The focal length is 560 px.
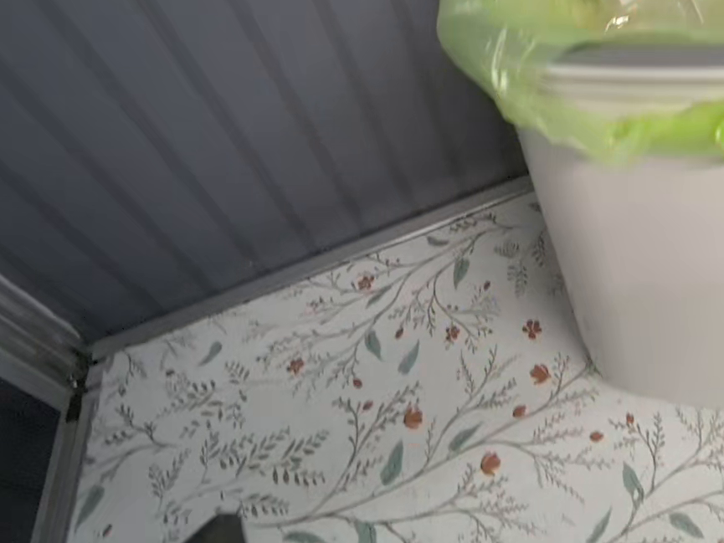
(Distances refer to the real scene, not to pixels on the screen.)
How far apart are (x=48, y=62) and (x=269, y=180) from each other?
0.580 ft

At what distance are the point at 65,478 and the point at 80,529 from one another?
2.29 inches

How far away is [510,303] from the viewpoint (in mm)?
485

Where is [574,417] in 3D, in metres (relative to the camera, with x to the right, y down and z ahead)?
(0.159, 0.103, 0.407)

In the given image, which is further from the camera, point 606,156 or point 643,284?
point 643,284

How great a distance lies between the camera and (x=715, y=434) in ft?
1.163

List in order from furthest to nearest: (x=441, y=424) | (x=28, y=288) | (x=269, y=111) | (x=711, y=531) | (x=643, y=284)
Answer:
1. (x=28, y=288)
2. (x=269, y=111)
3. (x=441, y=424)
4. (x=711, y=531)
5. (x=643, y=284)

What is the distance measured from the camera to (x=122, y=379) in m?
0.616

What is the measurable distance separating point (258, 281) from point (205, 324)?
6.3 centimetres

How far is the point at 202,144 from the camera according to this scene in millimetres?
540

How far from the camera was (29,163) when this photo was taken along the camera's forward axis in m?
0.542

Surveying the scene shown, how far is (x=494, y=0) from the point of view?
0.735 feet

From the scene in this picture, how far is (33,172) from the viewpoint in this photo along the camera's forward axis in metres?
0.548

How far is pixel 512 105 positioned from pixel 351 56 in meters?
0.344

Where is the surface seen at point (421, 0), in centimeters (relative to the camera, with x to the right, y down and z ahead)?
(4.9, -20.9, 45.5)

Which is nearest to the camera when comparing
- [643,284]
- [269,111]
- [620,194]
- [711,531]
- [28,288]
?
[620,194]

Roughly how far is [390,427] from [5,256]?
14.92 inches

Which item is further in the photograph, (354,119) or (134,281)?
(134,281)

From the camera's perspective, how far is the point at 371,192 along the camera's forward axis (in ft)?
1.957

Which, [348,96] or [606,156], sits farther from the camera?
[348,96]

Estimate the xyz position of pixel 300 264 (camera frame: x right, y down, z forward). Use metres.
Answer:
(-0.056, -0.008, 0.635)

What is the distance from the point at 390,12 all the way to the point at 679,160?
0.331 meters

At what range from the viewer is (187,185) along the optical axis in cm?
56.9
